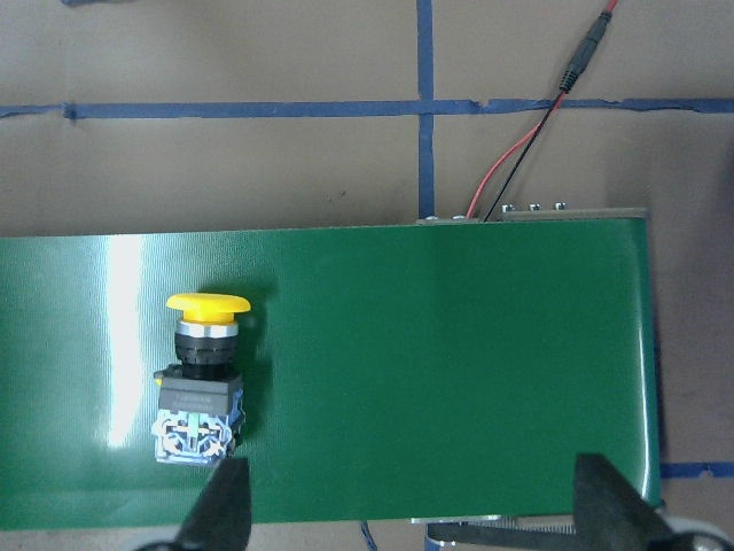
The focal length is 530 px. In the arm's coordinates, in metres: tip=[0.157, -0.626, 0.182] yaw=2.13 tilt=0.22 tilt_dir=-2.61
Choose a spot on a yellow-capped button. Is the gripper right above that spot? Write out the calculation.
Yellow-capped button: at (202, 307)
Where the gripper would land: (392, 409)
Gap right in the image ≈ -0.094 m
Gap up in the image ≈ 0.055 m
Image right, in the arm's axes = (cos(yaw), sin(yaw)) = (cos(2.13), sin(2.13)) = (-0.531, 0.848)
Image up, in the arm's axes = (-sin(yaw), cos(yaw)) = (-0.848, -0.531)
Move = gap right * image right + gap up * image up = -0.094 * (-0.531, 0.848) + 0.055 * (-0.848, -0.531) = (0.003, -0.109) m
Goal = tip + move = (0.157, -0.626) + (0.003, -0.109) = (0.160, -0.735) m
Length of the move = sqrt(0.003^2 + (-0.109)^2) = 0.109 m
Lined up (within 0.02 m)? 0.109 >= 0.02, so no
